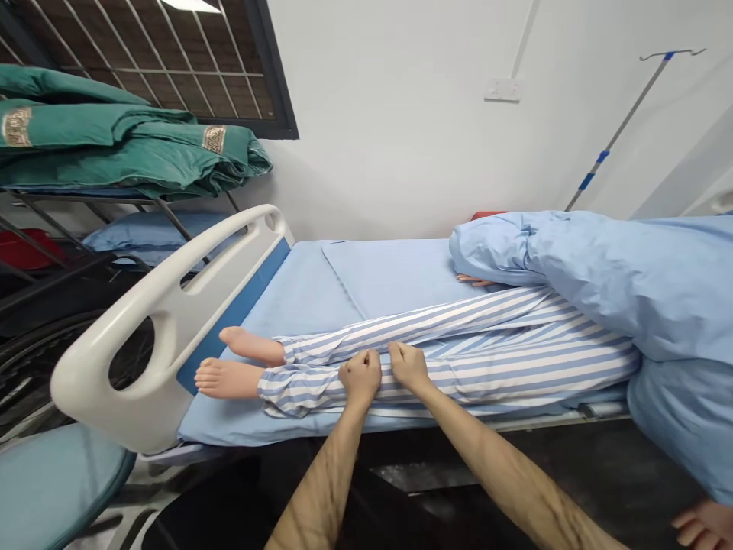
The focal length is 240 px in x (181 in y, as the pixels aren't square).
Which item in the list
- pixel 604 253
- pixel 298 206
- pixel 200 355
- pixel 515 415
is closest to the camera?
pixel 604 253

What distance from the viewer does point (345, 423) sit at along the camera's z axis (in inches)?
14.25

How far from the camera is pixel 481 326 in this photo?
0.567 metres

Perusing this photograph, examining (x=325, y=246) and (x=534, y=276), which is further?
(x=325, y=246)

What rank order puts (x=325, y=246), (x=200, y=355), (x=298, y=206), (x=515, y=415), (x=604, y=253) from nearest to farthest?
(x=604, y=253) < (x=515, y=415) < (x=200, y=355) < (x=325, y=246) < (x=298, y=206)

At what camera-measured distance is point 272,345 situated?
0.526m

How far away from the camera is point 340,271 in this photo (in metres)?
0.907

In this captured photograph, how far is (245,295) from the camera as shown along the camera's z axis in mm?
743

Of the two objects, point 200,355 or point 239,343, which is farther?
point 200,355

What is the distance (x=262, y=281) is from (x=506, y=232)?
80.3 centimetres

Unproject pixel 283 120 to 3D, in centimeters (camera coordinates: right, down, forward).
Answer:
(-37.2, -94.4, 117.9)

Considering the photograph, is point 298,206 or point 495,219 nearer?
point 495,219

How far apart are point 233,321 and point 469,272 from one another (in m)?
0.731

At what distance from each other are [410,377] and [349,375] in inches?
4.12

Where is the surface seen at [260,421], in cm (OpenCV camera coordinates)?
(-19.3, 36.2, 48.1)

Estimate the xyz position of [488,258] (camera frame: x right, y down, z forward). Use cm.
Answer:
(37.2, -6.6, 67.4)

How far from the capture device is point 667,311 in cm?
31.2

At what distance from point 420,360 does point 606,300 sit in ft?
1.300

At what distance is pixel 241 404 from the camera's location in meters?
0.504

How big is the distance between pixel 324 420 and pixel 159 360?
33.6cm

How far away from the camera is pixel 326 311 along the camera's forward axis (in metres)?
0.735

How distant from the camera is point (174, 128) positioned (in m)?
0.948

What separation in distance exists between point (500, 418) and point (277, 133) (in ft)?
5.401
